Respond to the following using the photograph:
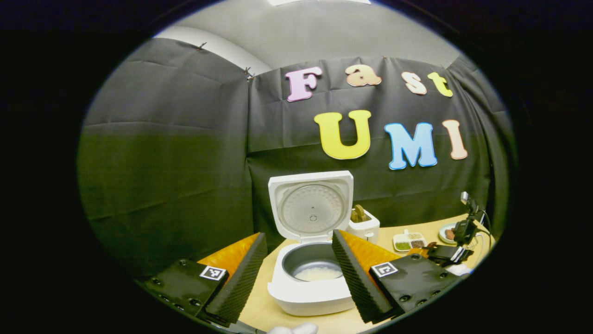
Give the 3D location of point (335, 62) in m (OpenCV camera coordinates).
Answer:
(0.316, -0.978, 0.884)

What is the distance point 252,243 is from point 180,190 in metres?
0.728

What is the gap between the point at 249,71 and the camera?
44.81 inches

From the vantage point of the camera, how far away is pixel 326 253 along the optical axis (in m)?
0.453

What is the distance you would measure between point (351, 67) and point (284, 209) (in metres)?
1.191

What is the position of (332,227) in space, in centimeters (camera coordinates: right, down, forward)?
(12.9, 23.9, 48.1)

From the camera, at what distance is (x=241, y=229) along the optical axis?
886mm

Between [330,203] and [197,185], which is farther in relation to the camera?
[197,185]

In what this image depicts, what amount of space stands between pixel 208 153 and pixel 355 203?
0.957m

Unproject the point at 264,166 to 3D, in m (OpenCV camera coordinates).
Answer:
(-0.224, -0.018, 1.013)

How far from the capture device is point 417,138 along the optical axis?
2.270 ft

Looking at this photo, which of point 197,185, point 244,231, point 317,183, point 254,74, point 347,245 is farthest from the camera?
point 254,74

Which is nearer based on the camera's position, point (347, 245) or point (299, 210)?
point (347, 245)

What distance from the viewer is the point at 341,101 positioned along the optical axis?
33.96 inches

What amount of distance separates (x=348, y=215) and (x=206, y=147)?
837mm

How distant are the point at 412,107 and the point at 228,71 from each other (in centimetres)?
144.3

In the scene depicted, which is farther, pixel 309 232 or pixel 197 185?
pixel 197 185

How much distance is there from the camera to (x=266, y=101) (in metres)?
1.044

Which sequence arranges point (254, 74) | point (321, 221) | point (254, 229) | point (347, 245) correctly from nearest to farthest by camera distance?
point (347, 245) < point (321, 221) < point (254, 229) < point (254, 74)

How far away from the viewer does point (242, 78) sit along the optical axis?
1.035 metres

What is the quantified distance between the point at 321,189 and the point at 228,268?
384mm

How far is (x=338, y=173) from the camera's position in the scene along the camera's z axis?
0.432 m

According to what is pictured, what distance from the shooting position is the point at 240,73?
3.346 feet
